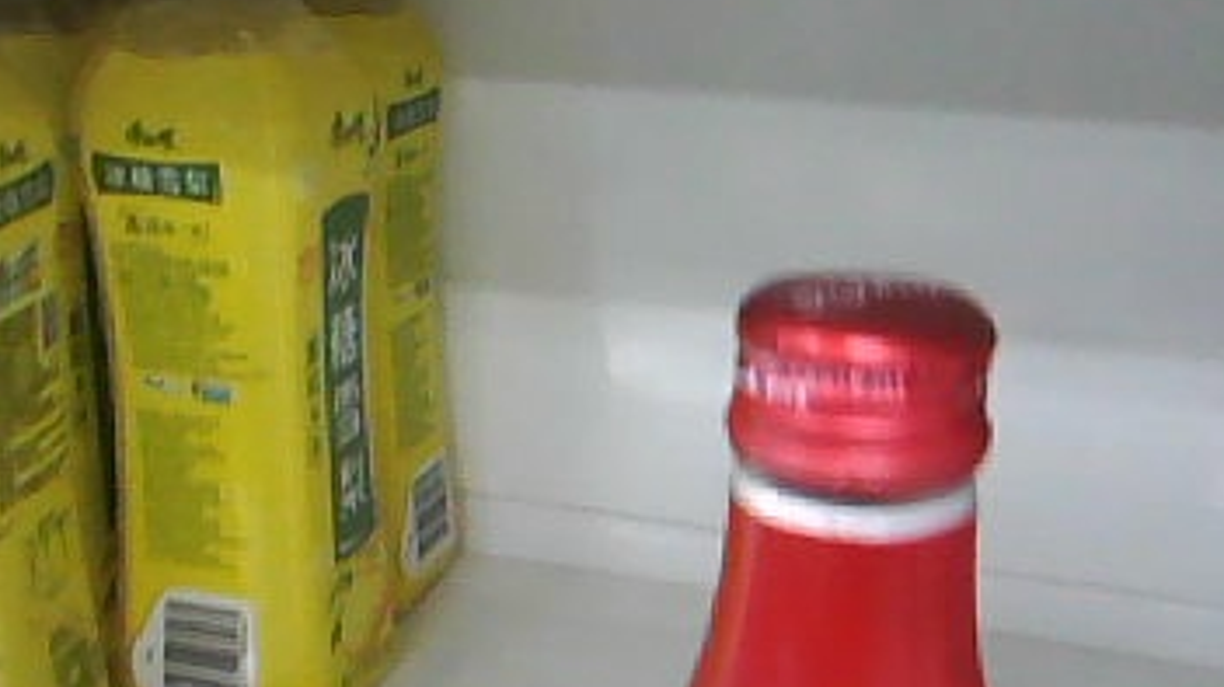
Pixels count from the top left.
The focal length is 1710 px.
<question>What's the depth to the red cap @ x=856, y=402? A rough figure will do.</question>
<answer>0.17 m</answer>
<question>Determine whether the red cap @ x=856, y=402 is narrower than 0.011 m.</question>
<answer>No</answer>
